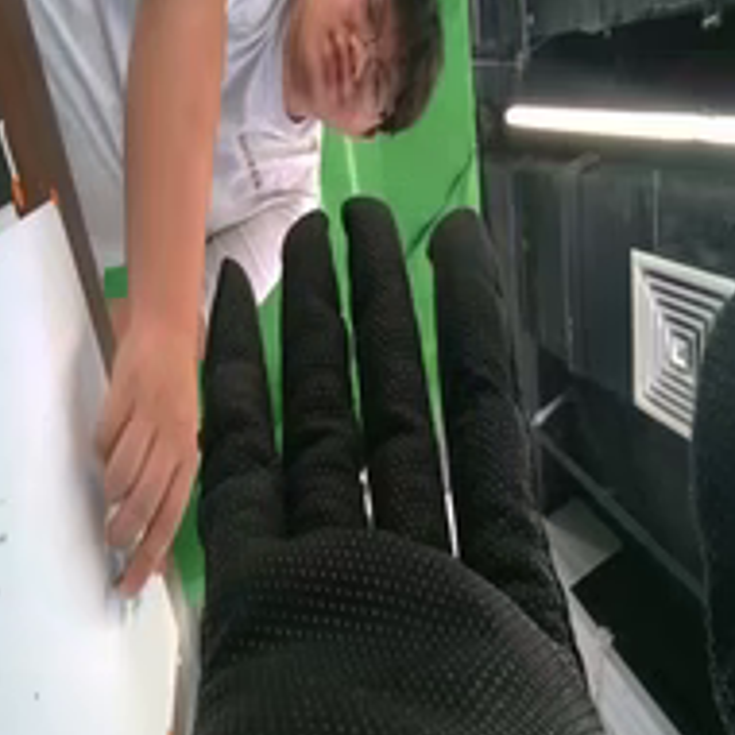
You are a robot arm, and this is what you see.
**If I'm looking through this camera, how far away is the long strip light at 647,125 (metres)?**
The depth is 1.833 m.

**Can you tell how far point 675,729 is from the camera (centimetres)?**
Point 675,729 sits about 245.4 cm away.

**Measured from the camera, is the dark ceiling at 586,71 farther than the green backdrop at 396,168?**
Yep.

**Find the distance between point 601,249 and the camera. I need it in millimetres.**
Estimated at 2310 mm.

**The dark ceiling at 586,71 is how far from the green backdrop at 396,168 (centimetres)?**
It's about 135.6 cm.

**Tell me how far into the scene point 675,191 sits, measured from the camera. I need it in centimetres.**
It's 191.6 cm away.

